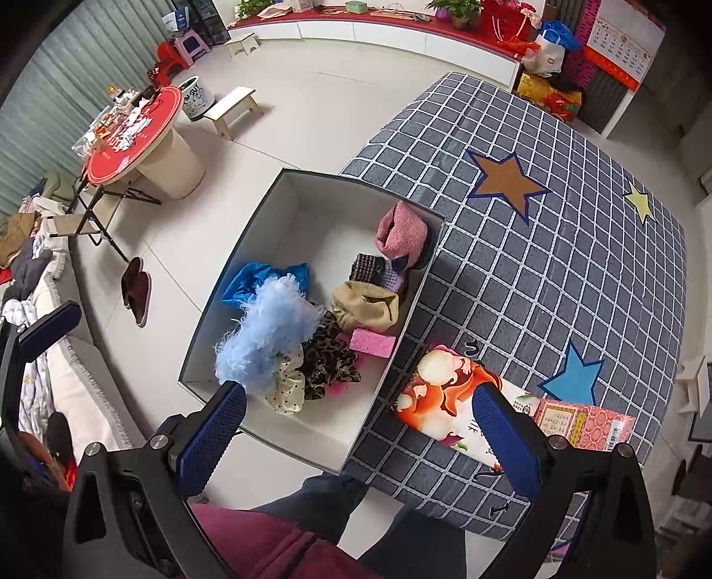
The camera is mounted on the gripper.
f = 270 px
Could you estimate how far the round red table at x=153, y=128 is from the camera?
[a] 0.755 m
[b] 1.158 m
a
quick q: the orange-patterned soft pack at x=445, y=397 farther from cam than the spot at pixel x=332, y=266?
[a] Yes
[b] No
b
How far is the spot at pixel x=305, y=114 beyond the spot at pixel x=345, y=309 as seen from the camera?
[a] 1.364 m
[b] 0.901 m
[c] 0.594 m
b
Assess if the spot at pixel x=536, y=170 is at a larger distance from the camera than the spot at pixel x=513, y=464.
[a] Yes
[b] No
a
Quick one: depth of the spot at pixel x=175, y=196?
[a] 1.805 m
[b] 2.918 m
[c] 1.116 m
c
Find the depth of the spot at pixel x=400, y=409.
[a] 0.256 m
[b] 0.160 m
a
